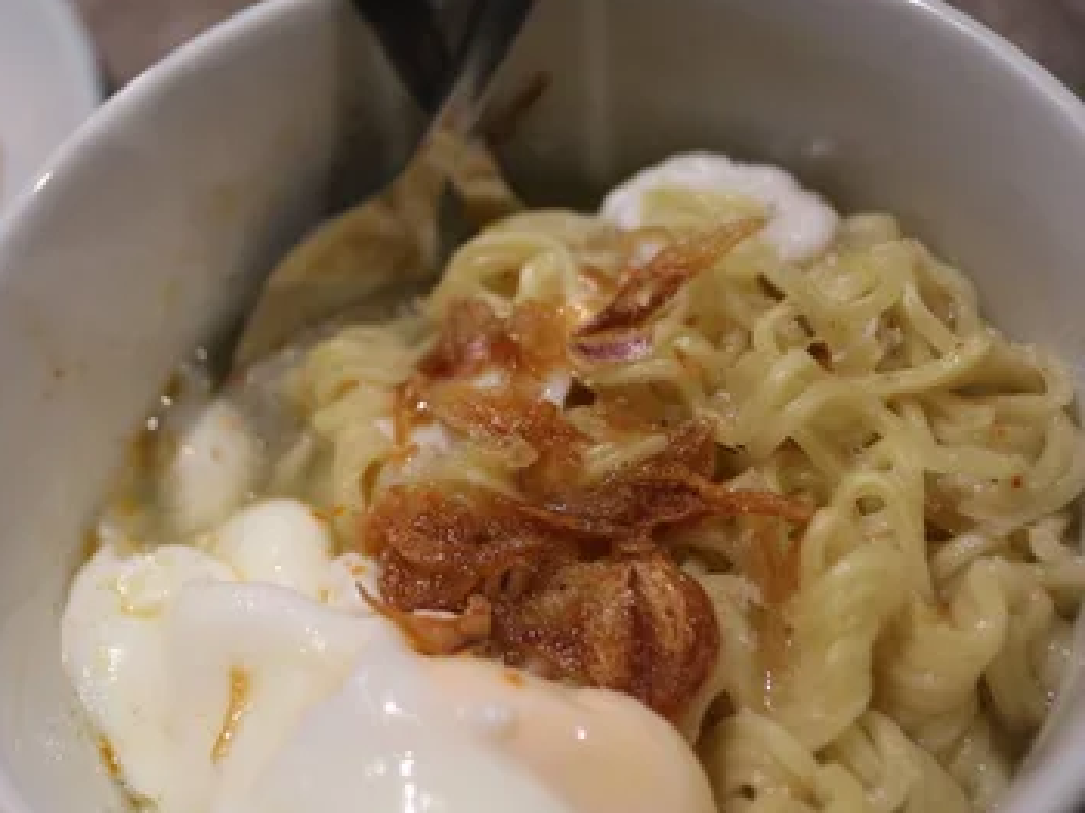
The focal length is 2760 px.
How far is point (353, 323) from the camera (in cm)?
35.8
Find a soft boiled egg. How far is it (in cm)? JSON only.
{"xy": [384, 774], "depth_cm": 28.0}
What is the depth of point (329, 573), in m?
0.314
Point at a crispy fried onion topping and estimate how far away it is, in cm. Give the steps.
Position in the image: (557, 514)
Opposite edges: (557, 675), (564, 316)
Apparent span = sqrt((564 - 557)^2 + (675 - 316)^2) = 359 px
True span: about 4.0 cm
Distance = focal length * true span / apparent span = 2760 * 4.0 / 359 = 30.8 cm
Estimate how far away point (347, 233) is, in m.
0.354
